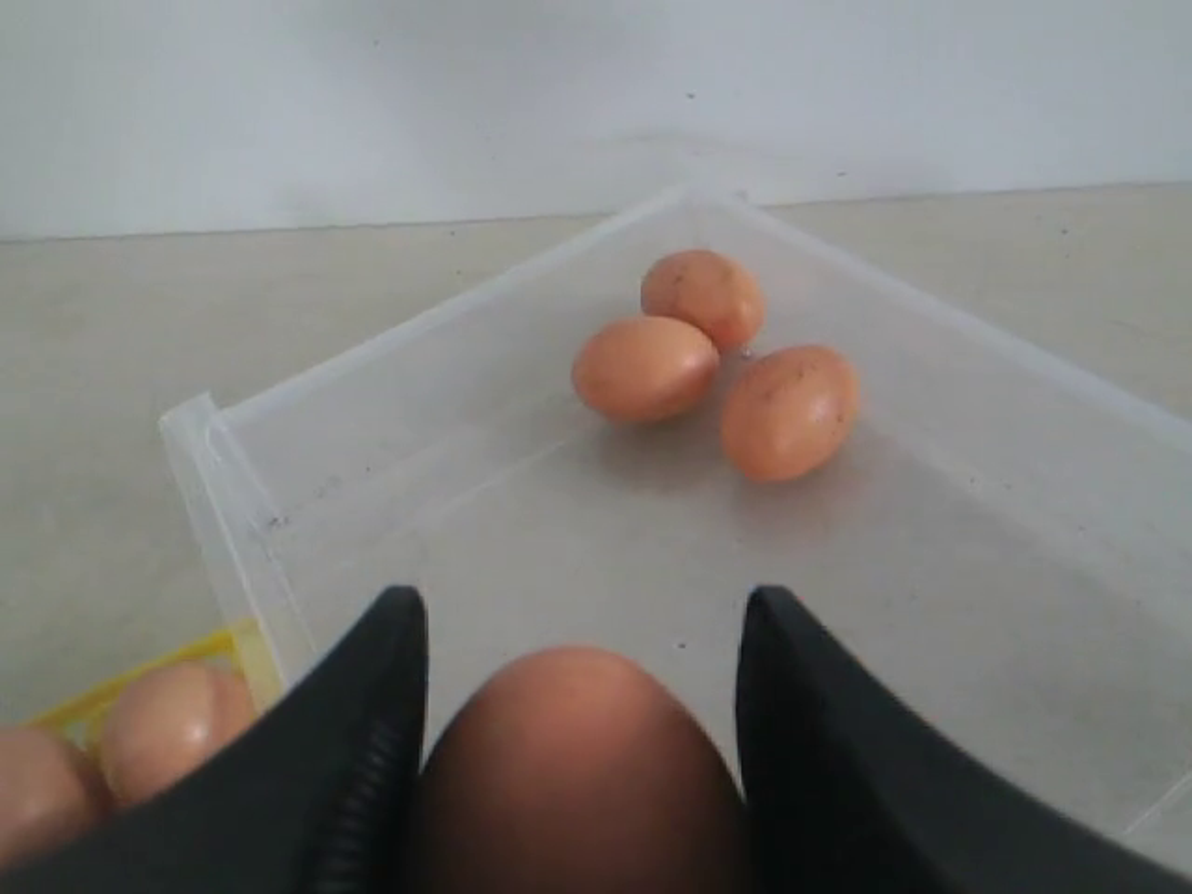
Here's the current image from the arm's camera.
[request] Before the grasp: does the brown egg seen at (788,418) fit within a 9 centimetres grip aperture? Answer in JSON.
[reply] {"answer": true}
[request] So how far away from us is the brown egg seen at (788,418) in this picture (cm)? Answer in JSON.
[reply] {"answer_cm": 31.1}
